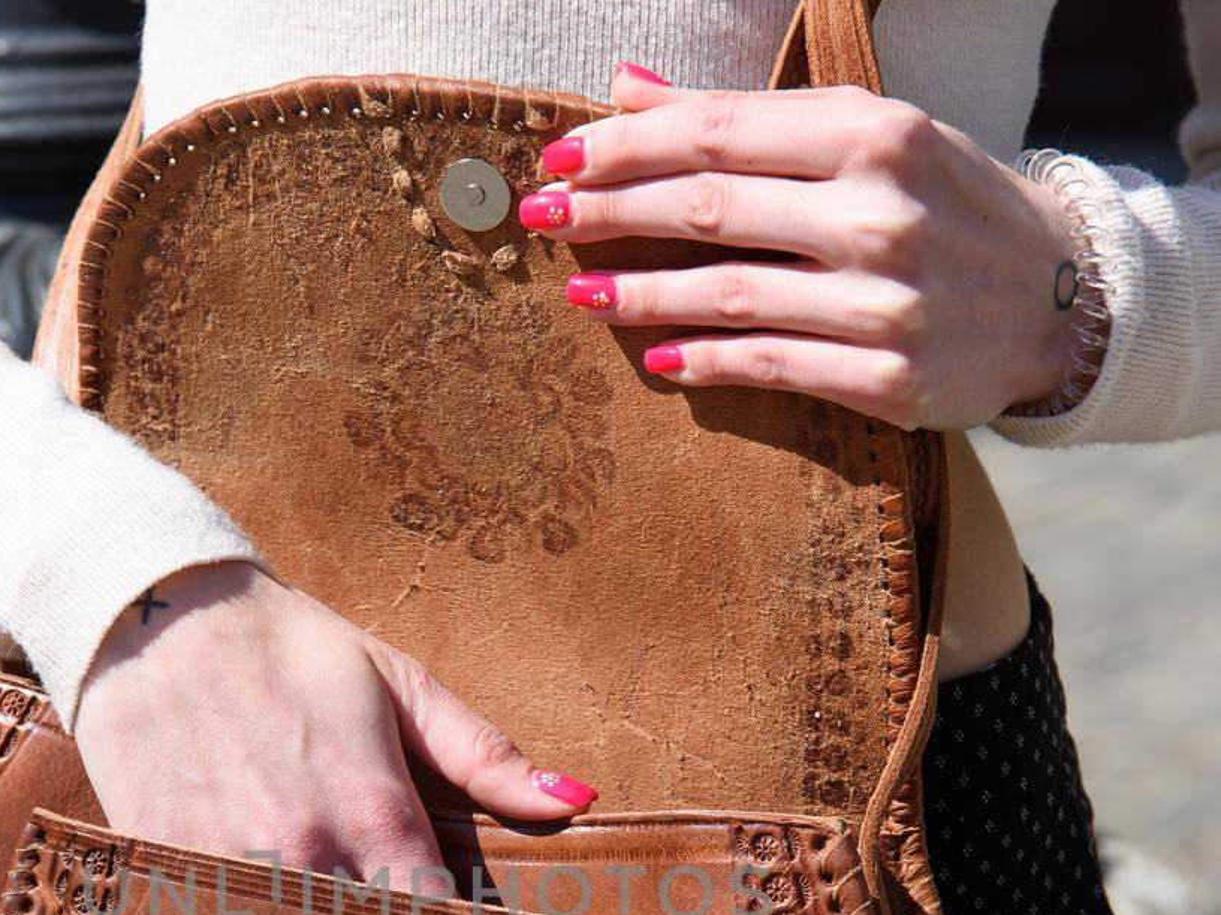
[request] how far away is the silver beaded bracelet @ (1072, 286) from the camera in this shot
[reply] ~82.7 centimetres
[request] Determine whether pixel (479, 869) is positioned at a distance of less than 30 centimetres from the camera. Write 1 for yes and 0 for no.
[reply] 0
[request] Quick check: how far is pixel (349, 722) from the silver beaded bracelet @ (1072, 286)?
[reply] ~19.3 centimetres
